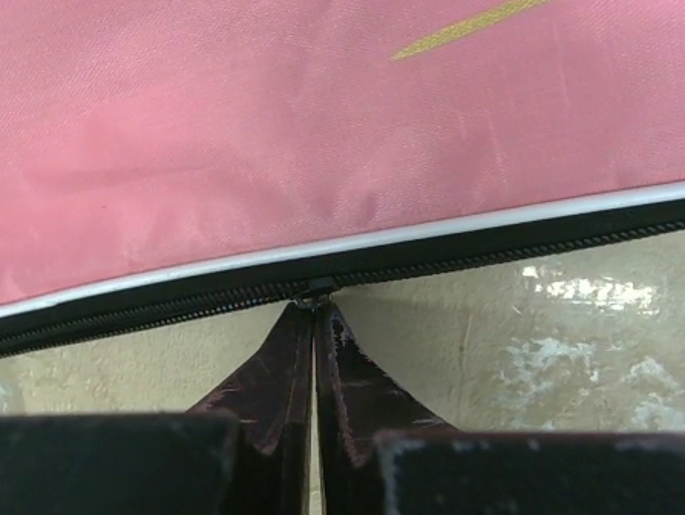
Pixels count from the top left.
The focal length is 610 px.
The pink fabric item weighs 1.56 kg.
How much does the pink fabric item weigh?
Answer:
1.56 kg
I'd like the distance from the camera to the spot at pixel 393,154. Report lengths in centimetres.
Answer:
The spot at pixel 393,154 sits 13.0 cm from the camera.
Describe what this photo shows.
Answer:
Two dark gripper fingers meet at a black zipper along the edge of a pink fabric item with white piping, above a shiny, pale, worn surface.
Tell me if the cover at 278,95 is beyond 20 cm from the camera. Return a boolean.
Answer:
False
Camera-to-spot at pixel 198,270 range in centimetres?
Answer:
From the look of it, the spot at pixel 198,270 is 14.6 cm from the camera.
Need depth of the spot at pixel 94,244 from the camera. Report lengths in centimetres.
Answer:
The spot at pixel 94,244 is at a depth of 15.0 cm.
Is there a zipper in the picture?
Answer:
Yes, there is a zipper in the picture.
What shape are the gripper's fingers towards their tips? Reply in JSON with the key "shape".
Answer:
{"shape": "tapered"}
